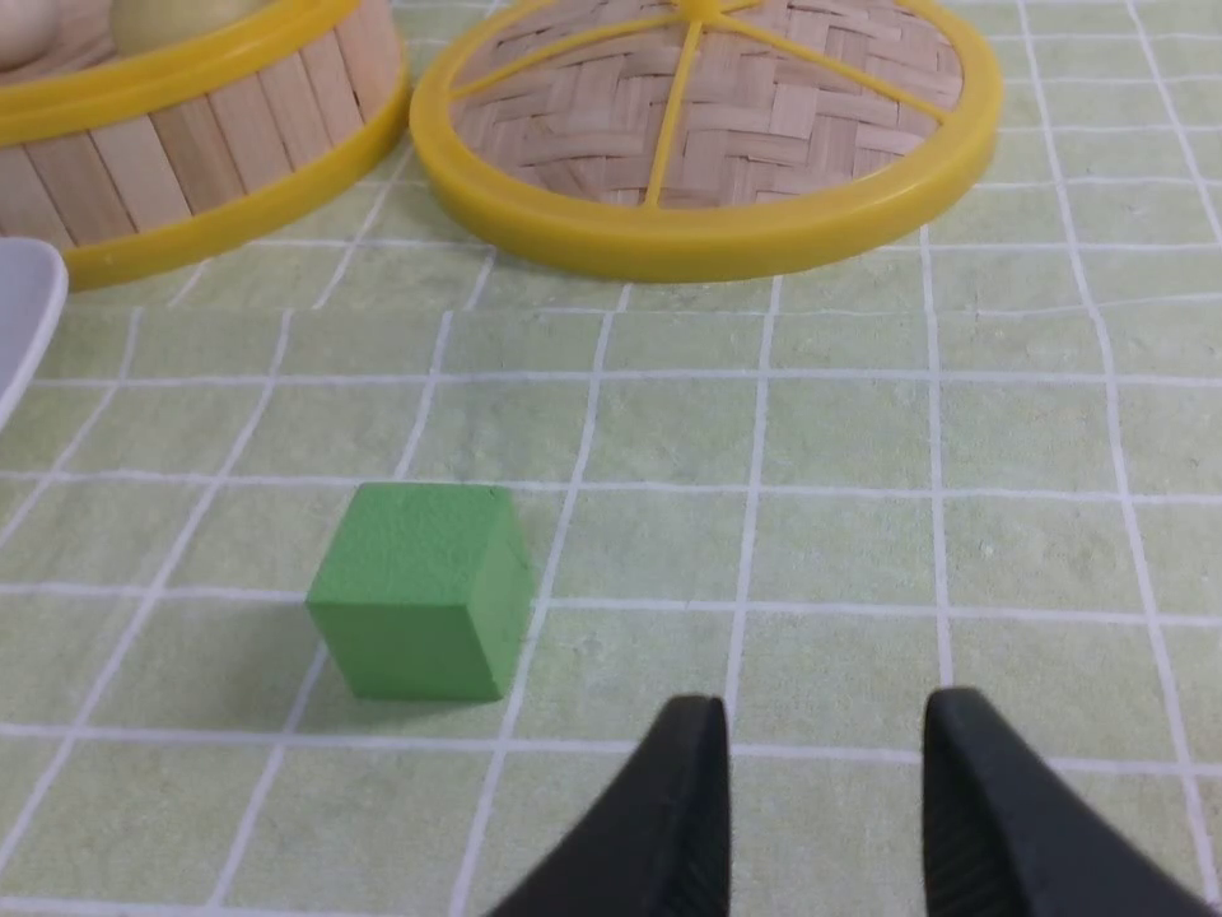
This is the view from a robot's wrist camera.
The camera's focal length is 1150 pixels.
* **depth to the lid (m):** 0.387
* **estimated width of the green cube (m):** 0.051
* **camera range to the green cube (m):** 0.238
